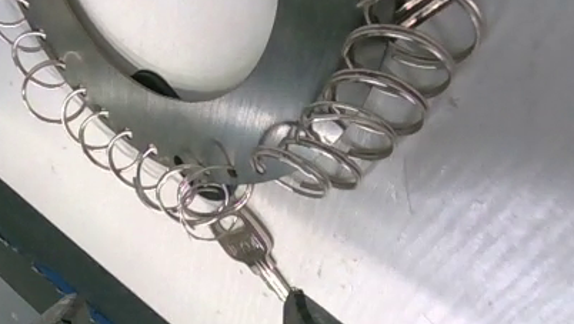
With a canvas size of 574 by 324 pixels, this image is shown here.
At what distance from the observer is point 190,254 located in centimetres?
22.6

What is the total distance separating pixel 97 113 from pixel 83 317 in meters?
0.098

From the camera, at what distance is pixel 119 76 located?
18.7 centimetres

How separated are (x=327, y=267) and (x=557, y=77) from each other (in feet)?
0.283

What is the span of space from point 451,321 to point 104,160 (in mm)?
135

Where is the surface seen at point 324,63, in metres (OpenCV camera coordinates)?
(0.007, -0.022, 0.145)

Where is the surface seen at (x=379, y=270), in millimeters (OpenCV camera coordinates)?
(24, 30, 172)

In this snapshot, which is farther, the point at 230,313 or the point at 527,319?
the point at 230,313

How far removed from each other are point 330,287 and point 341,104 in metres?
0.064

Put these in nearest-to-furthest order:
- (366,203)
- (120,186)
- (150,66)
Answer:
(366,203)
(150,66)
(120,186)

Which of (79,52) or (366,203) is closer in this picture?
(366,203)

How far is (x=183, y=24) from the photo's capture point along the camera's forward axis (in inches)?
6.56

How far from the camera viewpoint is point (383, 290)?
0.575 ft

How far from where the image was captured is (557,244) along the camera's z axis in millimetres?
137

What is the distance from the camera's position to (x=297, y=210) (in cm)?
17.8

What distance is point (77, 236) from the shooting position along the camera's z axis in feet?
0.915

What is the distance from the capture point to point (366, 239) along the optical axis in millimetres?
169

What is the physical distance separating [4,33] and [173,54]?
88mm

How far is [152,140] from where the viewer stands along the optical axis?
0.641ft

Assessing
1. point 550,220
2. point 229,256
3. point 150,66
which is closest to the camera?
point 550,220

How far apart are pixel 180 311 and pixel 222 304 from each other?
3.3cm

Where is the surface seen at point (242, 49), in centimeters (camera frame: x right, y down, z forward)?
(-1.3, -2.9, 16.0)

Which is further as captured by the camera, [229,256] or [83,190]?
[83,190]
